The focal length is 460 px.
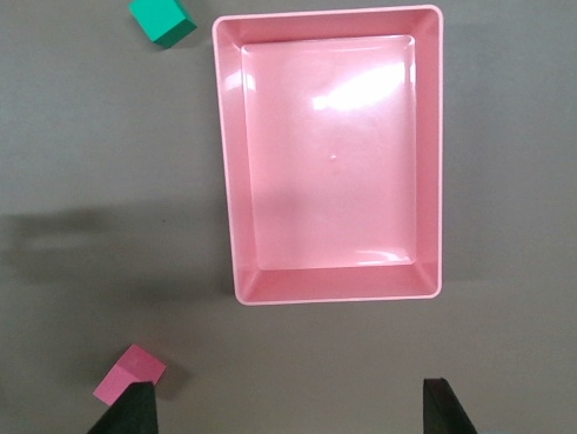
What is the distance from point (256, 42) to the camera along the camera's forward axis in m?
0.578

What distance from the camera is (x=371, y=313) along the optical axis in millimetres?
637

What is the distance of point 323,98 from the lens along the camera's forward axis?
1.914ft

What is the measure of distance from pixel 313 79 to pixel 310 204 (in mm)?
161

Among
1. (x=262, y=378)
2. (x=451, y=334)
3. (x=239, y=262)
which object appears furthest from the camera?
(x=262, y=378)

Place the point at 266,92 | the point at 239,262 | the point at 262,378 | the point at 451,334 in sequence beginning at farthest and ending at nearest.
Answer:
the point at 262,378, the point at 451,334, the point at 266,92, the point at 239,262

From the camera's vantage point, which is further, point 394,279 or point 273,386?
point 273,386

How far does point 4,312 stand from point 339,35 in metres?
0.614

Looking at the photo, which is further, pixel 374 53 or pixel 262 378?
pixel 262 378

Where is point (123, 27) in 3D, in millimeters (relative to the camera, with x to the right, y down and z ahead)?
(-208, -240, 591)

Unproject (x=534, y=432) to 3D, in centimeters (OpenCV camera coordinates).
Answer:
(36.9, 32.3, 65.1)

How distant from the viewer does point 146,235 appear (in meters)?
0.645

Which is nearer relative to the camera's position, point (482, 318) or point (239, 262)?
point (239, 262)

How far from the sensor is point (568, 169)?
22.45 inches

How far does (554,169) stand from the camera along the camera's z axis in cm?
57.2

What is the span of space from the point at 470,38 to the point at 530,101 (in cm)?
11.2

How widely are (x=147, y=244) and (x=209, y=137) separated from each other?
0.175 meters

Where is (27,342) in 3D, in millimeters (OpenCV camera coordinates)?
(-386, 187, 697)

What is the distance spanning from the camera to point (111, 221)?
645 mm

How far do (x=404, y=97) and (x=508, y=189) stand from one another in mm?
185

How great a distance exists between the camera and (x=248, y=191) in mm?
604

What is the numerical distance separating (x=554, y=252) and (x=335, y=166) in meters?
0.321

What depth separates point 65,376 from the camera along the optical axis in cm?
70.3
